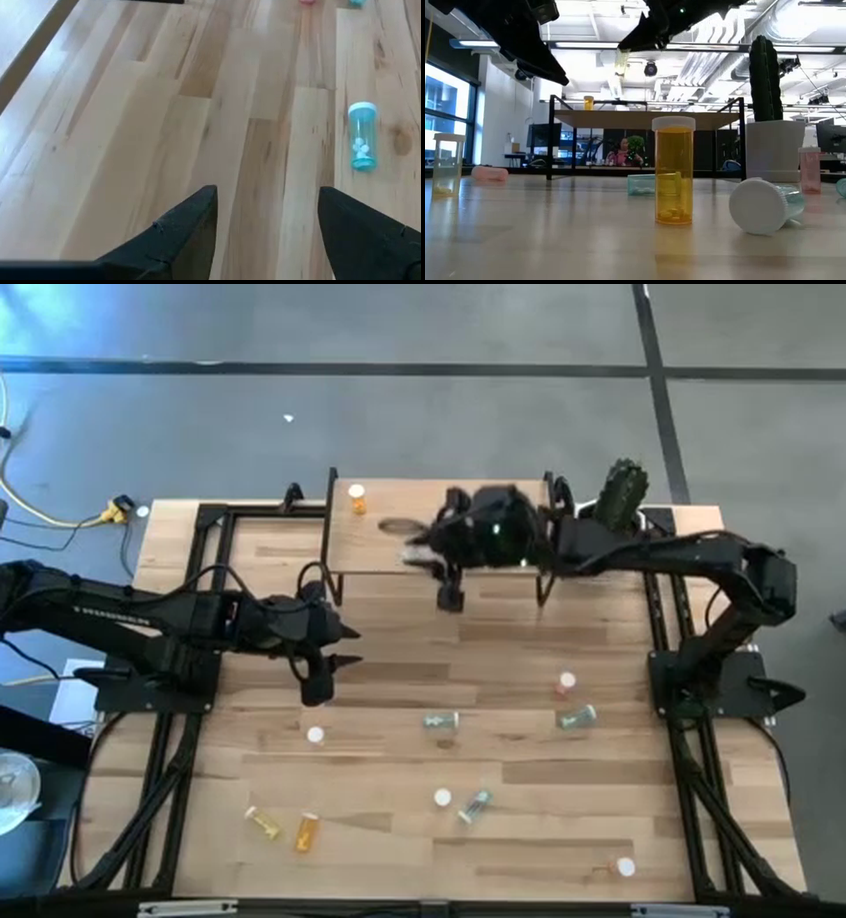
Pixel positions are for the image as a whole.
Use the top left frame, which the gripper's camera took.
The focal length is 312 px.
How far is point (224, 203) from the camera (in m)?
0.273
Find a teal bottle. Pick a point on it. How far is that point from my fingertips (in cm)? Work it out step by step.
Where the fingertips would meet: at (274, 201), depth ≈ 11.0 cm
Teal bottle: at (362, 136), depth ≈ 29.5 cm
Forward = object depth - fingertip depth = 29.5 - 11.0 = 18.5 cm
Right of the fingertips ≈ 10.0 cm
Down from the fingertips ≈ -2.9 cm
Straight-line distance = √(forward² + right² + down²) = √(18.5² + 10.0² + (-2.9)²) = 21.2 cm
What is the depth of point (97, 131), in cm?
31.6
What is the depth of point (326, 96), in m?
0.333
